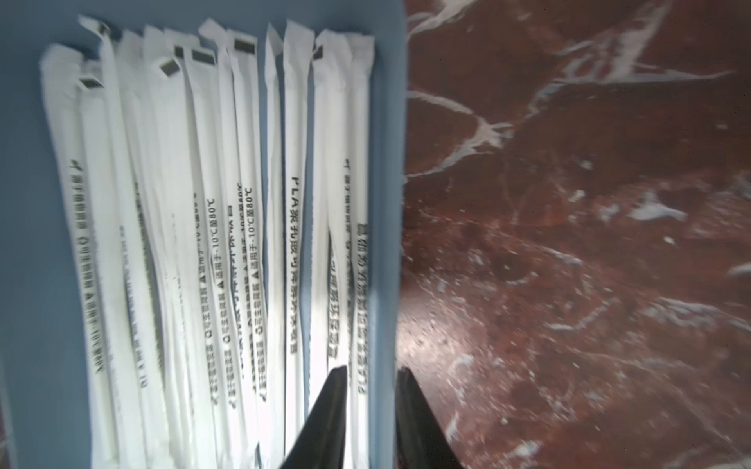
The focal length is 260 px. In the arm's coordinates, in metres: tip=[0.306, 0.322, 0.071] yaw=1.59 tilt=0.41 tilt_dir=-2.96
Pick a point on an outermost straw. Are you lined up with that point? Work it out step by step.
Outermost straw: at (359, 283)
Where the gripper would land: (377, 320)
Gap right in the image ≈ -0.011 m
Gap up in the image ≈ 0.020 m
Image right, in the arm's axes = (cos(yaw), sin(yaw)) = (cos(1.59), sin(1.59)) = (-0.019, 1.000)
Image up, in the arm's axes = (-sin(yaw), cos(yaw)) = (-1.000, -0.019)
Move = gap right × image right + gap up × image up = -0.011 × (-0.019, 1.000) + 0.020 × (-1.000, -0.019) = (-0.020, -0.011) m
Target = tip + move = (0.306, 0.322) + (-0.020, -0.011) = (0.286, 0.311) m
Length of the move = √((-0.020)² + (-0.011)²) = 0.023 m
Lined up (within 0.02 m)? 0.023 ≥ 0.02, so no
